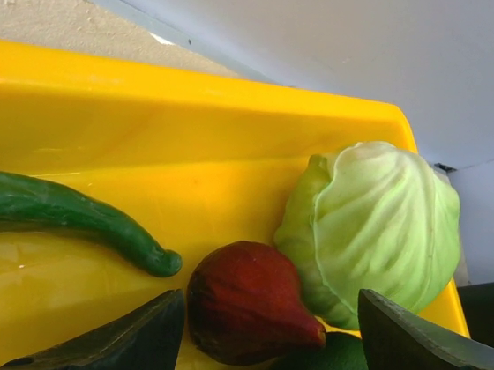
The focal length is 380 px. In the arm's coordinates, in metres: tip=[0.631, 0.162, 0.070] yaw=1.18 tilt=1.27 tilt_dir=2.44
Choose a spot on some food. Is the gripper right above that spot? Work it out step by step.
Food: at (251, 322)
Spot straight below the gripper: (269, 296)
Offset right in the picture ≈ -0.003 m
Offset up in the picture ≈ -0.010 m
Picture right, in the arm's axes = (cos(yaw), sin(yaw)) = (cos(1.18), sin(1.18)) = (0.381, 0.925)
Picture up, in the arm's axes = (-sin(yaw), cos(yaw)) = (-0.925, 0.381)
Move = offset right × picture right + offset up × picture up = -0.003 × (0.381, 0.925) + (-0.010) × (-0.925, 0.381) = (0.008, -0.007) m
Goal = tip + move = (0.631, 0.162) + (0.008, -0.007) = (0.639, 0.155) m
Distance to move = √(0.008² + (-0.007)²) = 0.011 m
Lined up (within 0.02 m)? 0.011 < 0.02, so yes
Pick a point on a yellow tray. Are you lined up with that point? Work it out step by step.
Yellow tray: at (184, 144)
Spot straight below the gripper: (269, 296)
Offset right in the picture ≈ -0.033 m
Offset up in the picture ≈ 0.059 m
Picture right, in the arm's axes = (cos(yaw), sin(yaw)) = (cos(1.18), sin(1.18)) = (0.381, 0.925)
Picture up, in the arm's axes = (-sin(yaw), cos(yaw)) = (-0.925, 0.381)
Move = offset right × picture right + offset up × picture up = -0.033 × (0.381, 0.925) + 0.059 × (-0.925, 0.381) = (-0.067, -0.008) m
Goal = tip + move = (0.631, 0.162) + (-0.067, -0.008) = (0.564, 0.154) m
Distance to move = √((-0.067)² + (-0.008)²) = 0.067 m
Lined up (within 0.02 m)? 0.067 ≥ 0.02, so no
